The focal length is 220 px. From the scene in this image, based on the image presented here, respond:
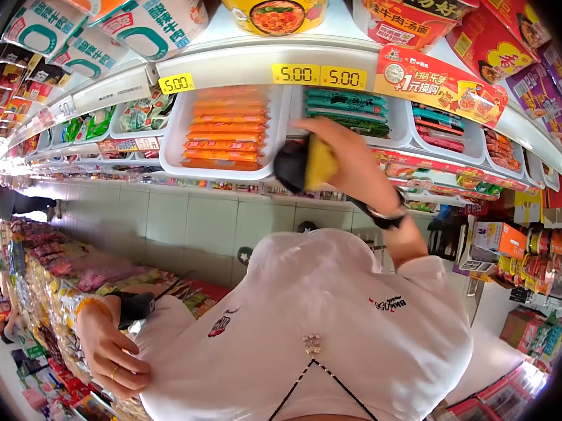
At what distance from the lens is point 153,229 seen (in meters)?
1.531

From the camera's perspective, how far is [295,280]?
0.317 metres

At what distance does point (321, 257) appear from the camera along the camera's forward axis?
398 millimetres

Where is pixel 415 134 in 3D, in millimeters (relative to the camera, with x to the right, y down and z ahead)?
(267, -147, 346)

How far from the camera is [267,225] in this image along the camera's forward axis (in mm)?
1494

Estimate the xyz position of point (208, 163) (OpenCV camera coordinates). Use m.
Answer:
(-0.140, -0.092, 0.394)

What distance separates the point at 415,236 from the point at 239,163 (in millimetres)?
339

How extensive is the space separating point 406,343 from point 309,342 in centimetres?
10.7

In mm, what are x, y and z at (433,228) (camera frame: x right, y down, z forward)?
(1173, 142, 1348)

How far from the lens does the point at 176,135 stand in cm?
39.7

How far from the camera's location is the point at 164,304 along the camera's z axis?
0.997ft

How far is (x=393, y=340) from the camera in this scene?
0.573 ft

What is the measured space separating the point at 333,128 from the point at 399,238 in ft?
0.693

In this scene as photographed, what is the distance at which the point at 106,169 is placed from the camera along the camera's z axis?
0.961m

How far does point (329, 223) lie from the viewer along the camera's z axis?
1.449 metres
